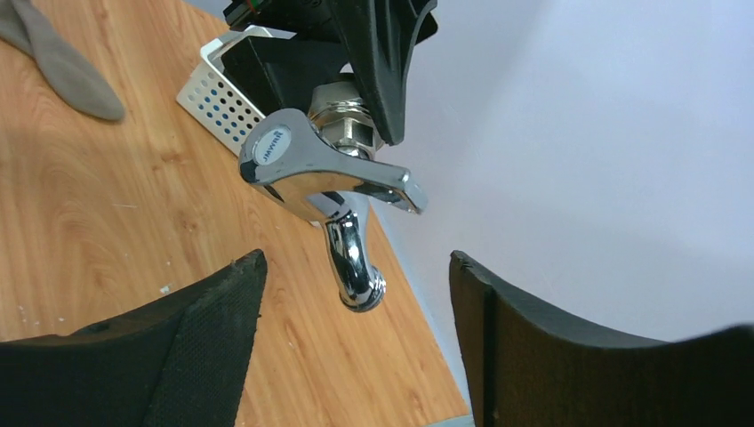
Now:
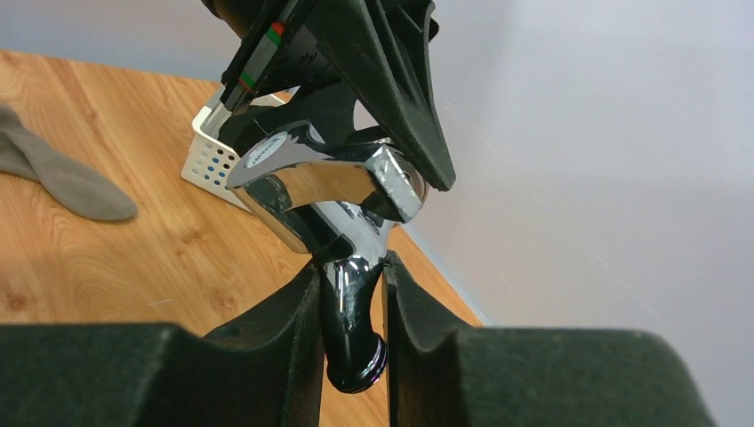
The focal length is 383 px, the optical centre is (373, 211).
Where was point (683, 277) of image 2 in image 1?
[618, 320]
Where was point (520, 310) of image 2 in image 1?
hidden
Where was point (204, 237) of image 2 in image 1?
[184, 161]
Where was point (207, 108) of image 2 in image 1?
[218, 41]
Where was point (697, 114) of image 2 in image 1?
[667, 174]
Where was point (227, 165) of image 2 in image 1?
[223, 100]
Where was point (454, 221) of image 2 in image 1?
[426, 220]
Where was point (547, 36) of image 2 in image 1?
[554, 69]
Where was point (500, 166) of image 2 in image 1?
[481, 178]
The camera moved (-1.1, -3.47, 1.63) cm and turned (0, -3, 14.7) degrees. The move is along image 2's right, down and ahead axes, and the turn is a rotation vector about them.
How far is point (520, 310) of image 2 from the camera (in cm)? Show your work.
Same point in image 1: hidden, so can't triangulate
Depth ≈ 69.9 cm
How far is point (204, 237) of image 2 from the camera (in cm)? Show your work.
Same point in image 1: (184, 161)
Lens distortion: small
Corrected for the turn = (184, 161) rotated by (0, 3, -14.7) degrees = (202, 208)
Shift in y = 208 - 237 = -29 px
Pixels from centre = 208 - 211 = -3 px
Depth = (focal length × move down - pixels from centre × move ahead) / shift = (383 × (-3.47) - (-3) × 1.63) / (-29) = (-1329.01 - (-4.89)) / (-29) = -1324.12 / (-29) = 45.7 cm
